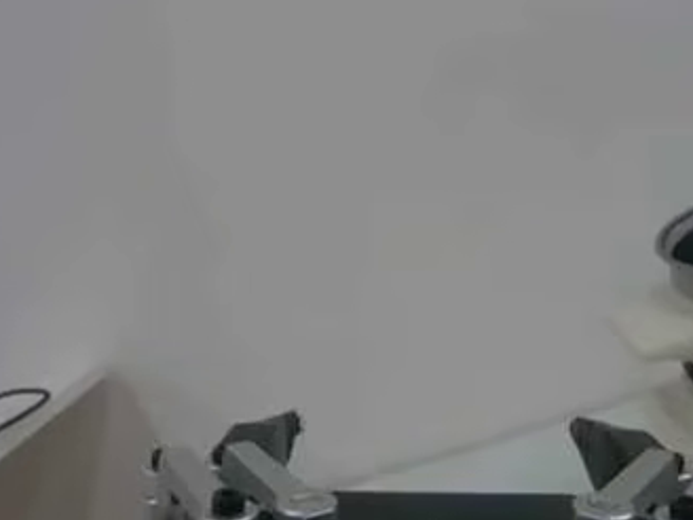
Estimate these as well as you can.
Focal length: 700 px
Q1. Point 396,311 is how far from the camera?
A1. 69.9 cm

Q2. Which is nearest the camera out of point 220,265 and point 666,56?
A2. point 666,56

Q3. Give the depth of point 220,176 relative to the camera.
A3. 70.5 cm

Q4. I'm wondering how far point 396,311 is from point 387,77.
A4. 22.9 cm

